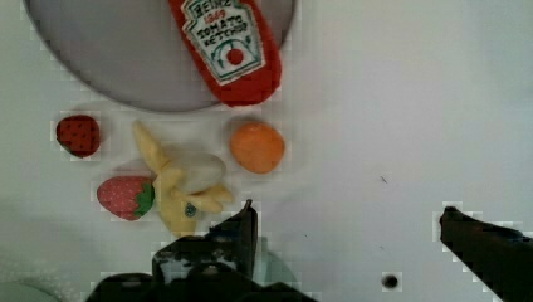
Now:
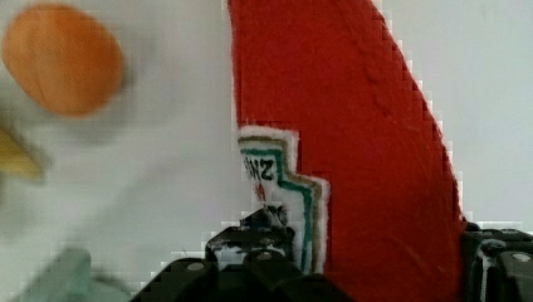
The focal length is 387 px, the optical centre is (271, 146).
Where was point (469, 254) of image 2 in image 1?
on the gripper
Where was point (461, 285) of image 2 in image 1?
on the gripper
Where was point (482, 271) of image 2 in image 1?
on the gripper
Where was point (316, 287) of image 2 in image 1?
on the gripper
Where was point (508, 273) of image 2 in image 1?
on the gripper
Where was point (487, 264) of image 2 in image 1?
on the gripper
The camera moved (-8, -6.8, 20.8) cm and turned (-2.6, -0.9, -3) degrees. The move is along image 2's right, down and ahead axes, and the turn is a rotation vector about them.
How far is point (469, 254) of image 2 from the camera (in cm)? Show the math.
In image 1: it moves with the camera, so can't triangulate
Estimated depth ~ 12.6 cm
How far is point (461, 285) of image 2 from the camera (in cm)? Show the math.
In image 1: it moves with the camera, so can't triangulate
Estimated depth ~ 12.9 cm
